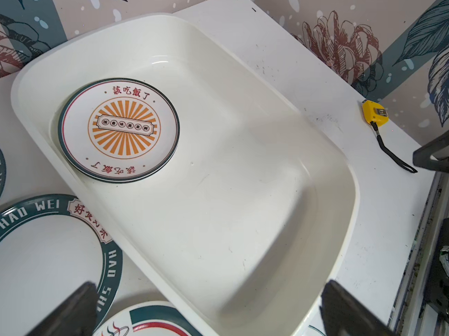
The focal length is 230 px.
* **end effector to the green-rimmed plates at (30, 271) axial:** 0.131 m.
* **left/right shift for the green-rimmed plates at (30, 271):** 0.216 m to the left.
